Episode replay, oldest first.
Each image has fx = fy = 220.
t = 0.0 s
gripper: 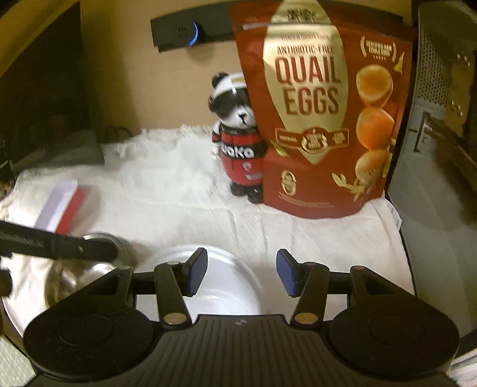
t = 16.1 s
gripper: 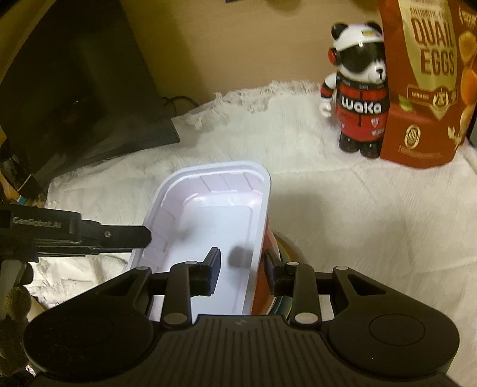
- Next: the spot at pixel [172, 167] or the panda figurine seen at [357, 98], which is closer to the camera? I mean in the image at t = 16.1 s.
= panda figurine seen at [357, 98]
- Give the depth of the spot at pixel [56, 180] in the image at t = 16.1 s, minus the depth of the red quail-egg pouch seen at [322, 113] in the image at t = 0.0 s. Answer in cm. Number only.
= 33.3
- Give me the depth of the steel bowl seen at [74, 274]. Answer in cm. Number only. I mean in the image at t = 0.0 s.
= 29.9
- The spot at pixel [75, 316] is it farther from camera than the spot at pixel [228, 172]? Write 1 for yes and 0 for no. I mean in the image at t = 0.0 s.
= 0
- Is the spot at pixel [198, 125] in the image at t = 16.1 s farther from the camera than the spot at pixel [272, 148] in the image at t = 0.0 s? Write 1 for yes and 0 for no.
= 1
